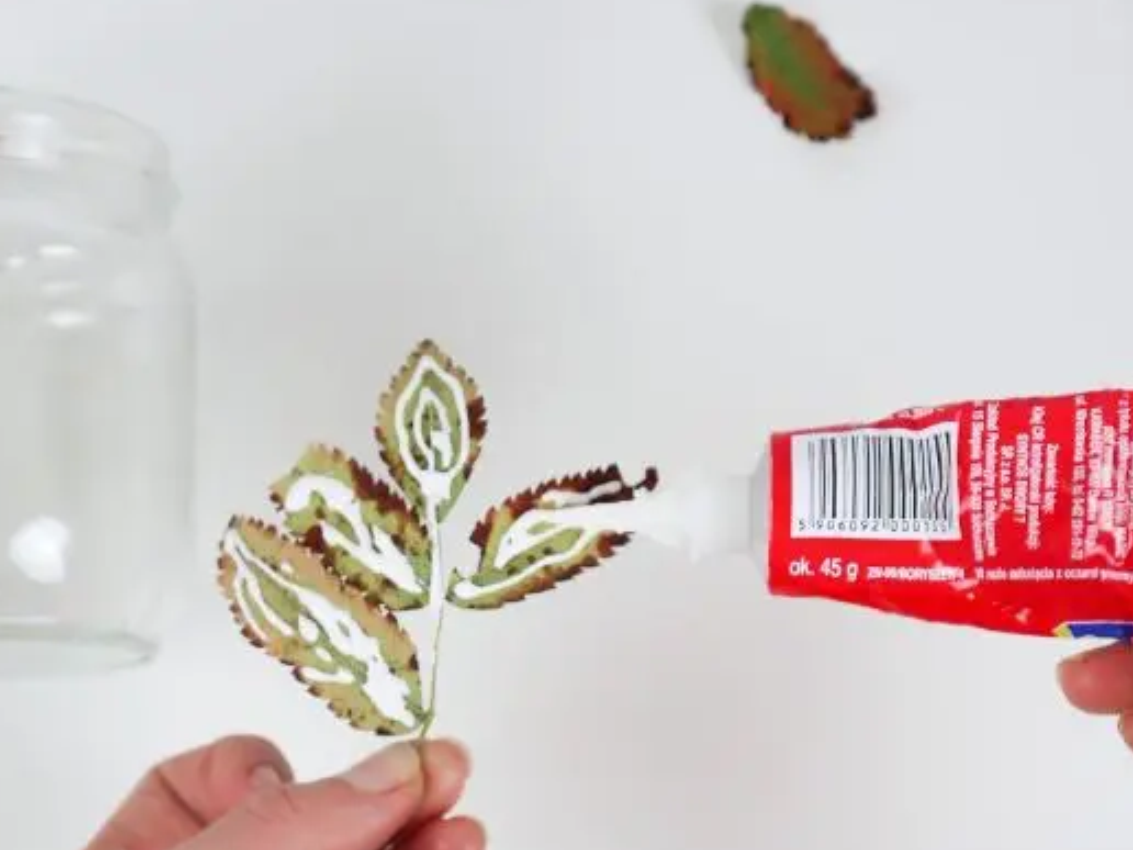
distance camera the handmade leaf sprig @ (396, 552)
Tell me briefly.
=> Looks like 0.504m.
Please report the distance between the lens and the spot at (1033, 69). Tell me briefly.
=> Around 0.564m.
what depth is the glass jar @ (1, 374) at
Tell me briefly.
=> Looks like 0.536m.
